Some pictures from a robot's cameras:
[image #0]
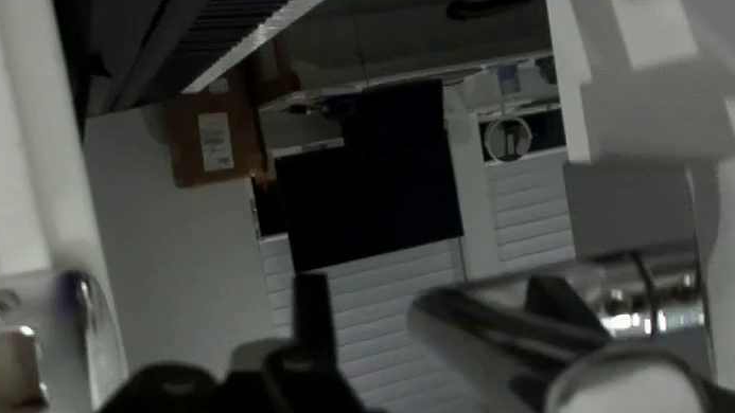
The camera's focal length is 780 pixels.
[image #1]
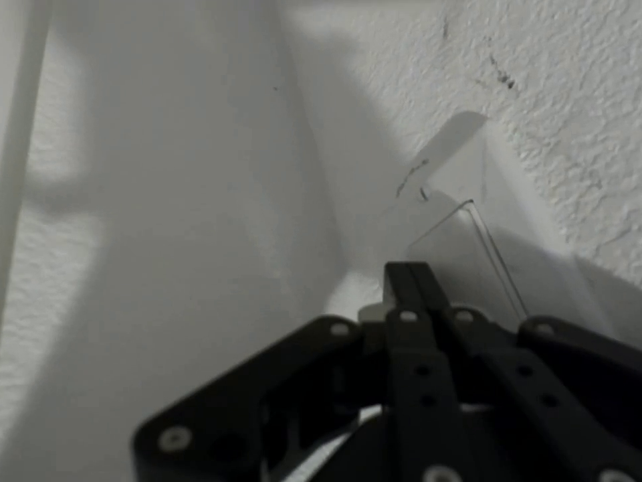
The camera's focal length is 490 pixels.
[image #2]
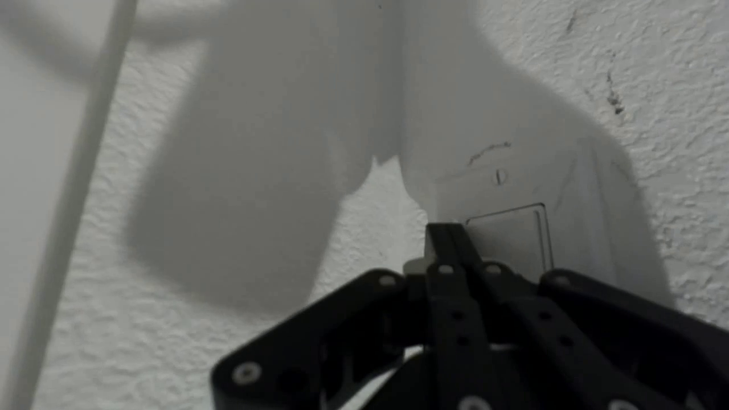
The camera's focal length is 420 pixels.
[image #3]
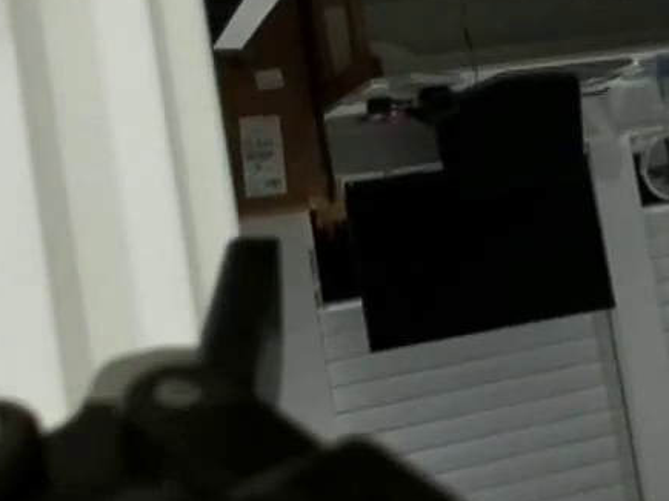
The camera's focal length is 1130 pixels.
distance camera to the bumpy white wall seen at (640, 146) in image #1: 13 centimeters
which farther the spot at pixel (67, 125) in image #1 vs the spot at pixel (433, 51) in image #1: the spot at pixel (433, 51) in image #1
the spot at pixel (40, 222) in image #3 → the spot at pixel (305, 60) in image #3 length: 290 centimeters
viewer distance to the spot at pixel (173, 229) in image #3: 27 centimeters
